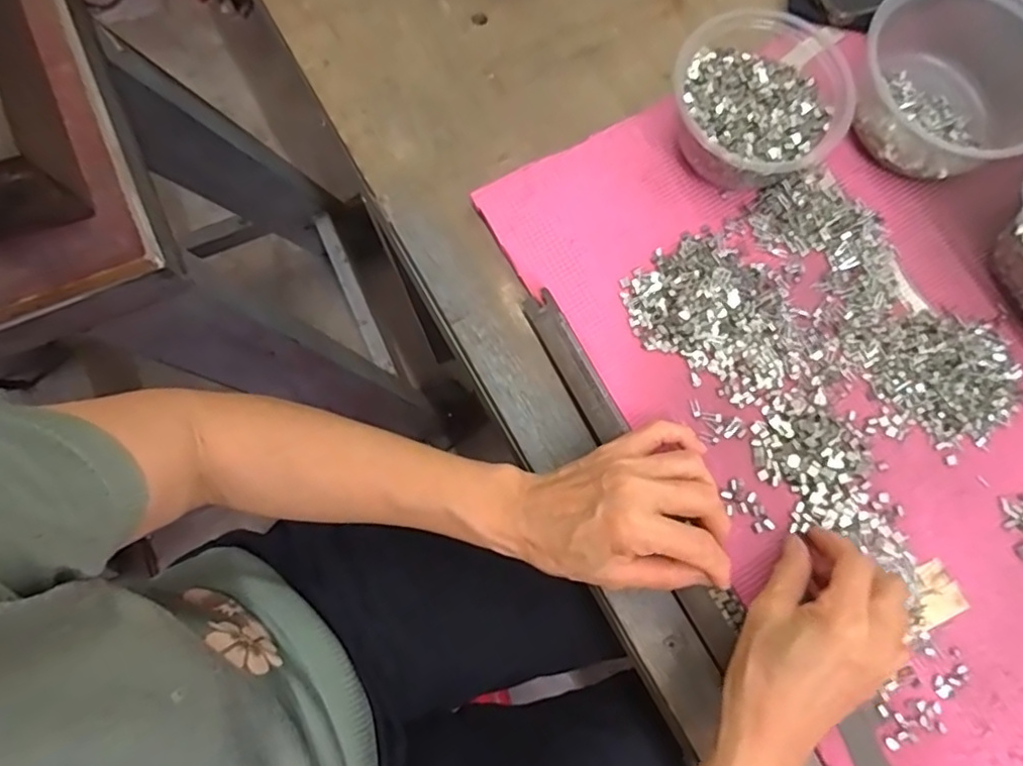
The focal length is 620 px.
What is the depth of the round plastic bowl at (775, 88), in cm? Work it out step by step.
Endpoints: (673, 96), (855, 96)
Actual size ≈ 12.6 cm
Size in pixels = 855 − 673 = 182 px
Distance = focal length × actual size ÷ size in pixels = 620 × 12.6 ÷ 182 = 42.9 cm
